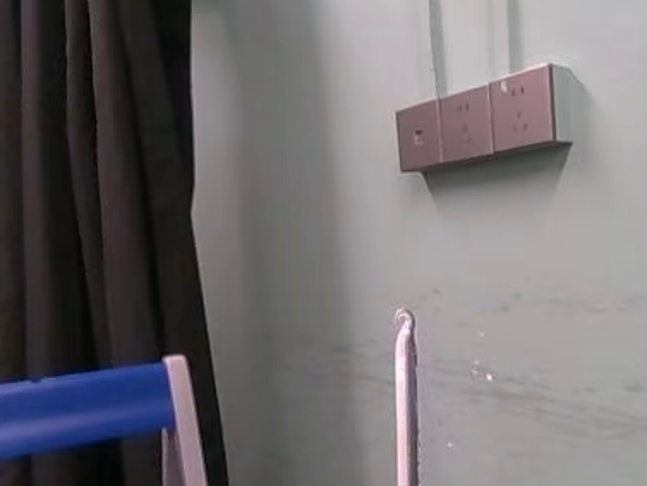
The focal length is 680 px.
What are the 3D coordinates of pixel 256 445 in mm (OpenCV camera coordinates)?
(-147, 447, 1465)

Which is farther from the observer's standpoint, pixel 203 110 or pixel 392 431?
pixel 203 110

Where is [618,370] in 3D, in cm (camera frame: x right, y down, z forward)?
(33.3, 14.2, 73.1)

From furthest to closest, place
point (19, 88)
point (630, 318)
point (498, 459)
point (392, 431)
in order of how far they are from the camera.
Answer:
point (19, 88)
point (392, 431)
point (498, 459)
point (630, 318)

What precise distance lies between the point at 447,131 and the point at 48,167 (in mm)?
682

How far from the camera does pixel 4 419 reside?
0.644 meters

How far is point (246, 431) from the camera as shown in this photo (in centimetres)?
149.9

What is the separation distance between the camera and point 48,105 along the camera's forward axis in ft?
3.888

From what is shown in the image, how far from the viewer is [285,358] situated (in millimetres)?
1334

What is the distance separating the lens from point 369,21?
1.067 m

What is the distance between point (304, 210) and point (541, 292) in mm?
540

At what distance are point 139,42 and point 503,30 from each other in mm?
559

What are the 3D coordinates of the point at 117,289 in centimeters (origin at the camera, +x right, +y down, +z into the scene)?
(-31.4, 7.3, 105.5)

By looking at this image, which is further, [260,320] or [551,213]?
[260,320]

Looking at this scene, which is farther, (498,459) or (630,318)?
(498,459)

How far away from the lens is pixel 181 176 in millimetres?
1093

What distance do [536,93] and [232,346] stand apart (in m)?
0.963

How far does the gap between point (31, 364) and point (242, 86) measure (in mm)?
666

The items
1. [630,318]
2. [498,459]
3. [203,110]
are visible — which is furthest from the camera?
[203,110]

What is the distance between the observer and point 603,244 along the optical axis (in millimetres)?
746

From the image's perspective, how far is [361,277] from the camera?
1.117m

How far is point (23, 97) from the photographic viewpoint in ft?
3.921

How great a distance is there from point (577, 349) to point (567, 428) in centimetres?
10.1
